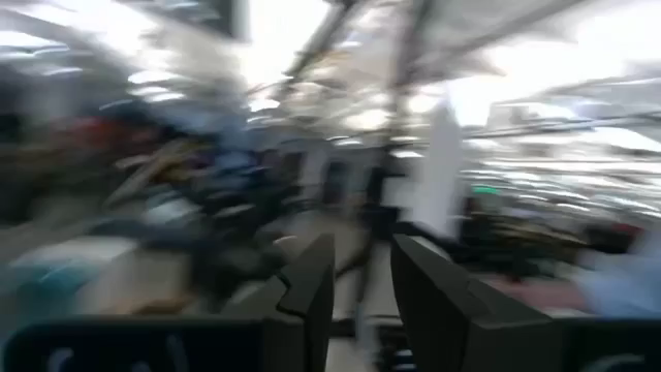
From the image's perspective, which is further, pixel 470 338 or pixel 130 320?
pixel 470 338

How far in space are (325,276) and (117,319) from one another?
0.048 meters

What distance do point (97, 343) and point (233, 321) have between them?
1.5 centimetres

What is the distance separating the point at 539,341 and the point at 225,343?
37 mm

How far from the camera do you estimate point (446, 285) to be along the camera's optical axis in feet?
0.230

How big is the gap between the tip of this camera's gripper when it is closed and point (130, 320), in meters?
0.081

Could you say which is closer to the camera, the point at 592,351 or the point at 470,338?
the point at 592,351

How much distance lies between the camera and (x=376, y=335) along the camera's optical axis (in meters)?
1.044

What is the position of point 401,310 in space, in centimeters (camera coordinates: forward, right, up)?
(9.5, 1.9, -3.4)

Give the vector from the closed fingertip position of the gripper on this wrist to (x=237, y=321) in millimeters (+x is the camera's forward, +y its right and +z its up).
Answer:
(-75, -20, 5)

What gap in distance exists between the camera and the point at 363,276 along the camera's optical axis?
1094mm

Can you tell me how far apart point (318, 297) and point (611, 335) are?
4.8 cm

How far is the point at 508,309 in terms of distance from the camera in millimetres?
60

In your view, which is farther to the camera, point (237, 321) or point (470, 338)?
point (470, 338)

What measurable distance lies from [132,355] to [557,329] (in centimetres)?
4.8

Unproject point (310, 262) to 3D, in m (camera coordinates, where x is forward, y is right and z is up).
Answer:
(0.083, -0.006, -0.018)

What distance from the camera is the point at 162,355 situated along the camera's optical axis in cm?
3.6

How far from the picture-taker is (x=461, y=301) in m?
0.064

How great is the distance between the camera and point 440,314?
0.069 metres

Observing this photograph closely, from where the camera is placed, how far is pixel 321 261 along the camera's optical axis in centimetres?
8.4

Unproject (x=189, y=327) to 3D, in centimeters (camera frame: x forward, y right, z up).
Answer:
(3.5, -1.5, -1.4)

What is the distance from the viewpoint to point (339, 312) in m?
1.145
